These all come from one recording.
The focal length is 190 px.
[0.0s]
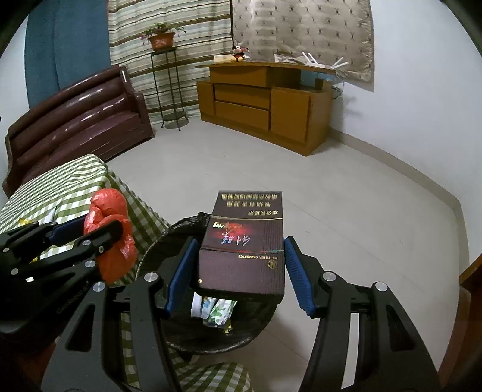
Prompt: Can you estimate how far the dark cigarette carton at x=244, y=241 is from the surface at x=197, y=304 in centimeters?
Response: About 22.1 centimeters.

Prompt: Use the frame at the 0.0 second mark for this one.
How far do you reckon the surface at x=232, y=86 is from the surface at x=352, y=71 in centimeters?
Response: About 105.3 centimeters.

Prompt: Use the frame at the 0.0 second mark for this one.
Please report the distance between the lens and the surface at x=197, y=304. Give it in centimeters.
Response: About 26.0 centimeters.

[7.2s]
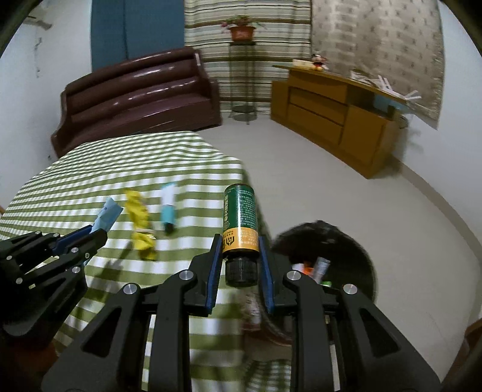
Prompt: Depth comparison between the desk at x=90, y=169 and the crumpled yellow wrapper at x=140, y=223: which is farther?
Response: The desk.

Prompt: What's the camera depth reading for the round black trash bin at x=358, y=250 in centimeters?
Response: About 28.6 centimeters.

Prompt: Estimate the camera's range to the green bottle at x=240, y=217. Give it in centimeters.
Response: About 11.6 centimeters.

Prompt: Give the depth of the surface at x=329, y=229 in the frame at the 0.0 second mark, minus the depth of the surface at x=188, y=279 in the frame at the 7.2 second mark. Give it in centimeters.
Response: 78.4 centimeters.

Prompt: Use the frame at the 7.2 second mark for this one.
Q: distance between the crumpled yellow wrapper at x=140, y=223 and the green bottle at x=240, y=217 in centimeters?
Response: About 13.2 centimeters.

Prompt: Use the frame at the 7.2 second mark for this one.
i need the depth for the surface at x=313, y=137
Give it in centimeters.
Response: About 158.6 centimeters.

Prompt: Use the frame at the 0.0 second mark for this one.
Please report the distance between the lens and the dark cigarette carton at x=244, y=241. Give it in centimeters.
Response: About 11.3 centimeters.

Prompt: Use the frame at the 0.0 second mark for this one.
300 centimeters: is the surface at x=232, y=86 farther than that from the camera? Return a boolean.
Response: False

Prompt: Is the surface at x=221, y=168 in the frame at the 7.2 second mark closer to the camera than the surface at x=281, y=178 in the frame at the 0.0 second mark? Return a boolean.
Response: True

